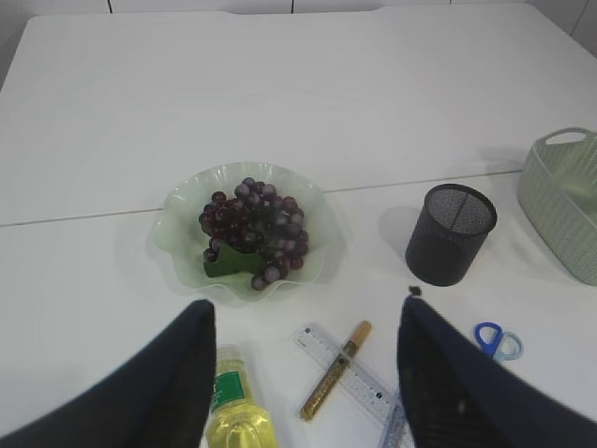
Measured from the camera, point (231, 70) is 876mm away.
Measured in 3D, the distance from point (8, 137) to point (257, 273) is 472mm.
The depth of point (257, 273) is 553mm.
Of the two, point (29, 41) and point (262, 390), the one nearest the camera is point (262, 390).
Of point (8, 137) and point (215, 57), the one sitting further away is point (215, 57).
The depth of point (553, 322) is 561mm.
Point (29, 41) and point (553, 322) sit about 1013mm from each other.
